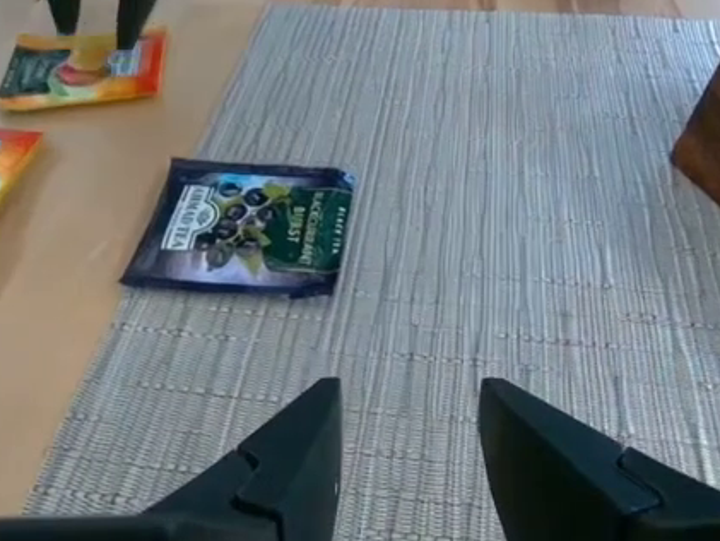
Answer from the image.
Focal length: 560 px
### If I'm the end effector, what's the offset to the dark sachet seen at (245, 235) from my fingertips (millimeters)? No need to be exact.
Left by 56 mm, up by 7 mm and forward by 109 mm

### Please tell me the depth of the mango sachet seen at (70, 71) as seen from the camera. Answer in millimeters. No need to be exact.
272 mm

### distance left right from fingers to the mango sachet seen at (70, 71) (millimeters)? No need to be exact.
Left by 157 mm

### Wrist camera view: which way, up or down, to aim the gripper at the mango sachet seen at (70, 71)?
Up

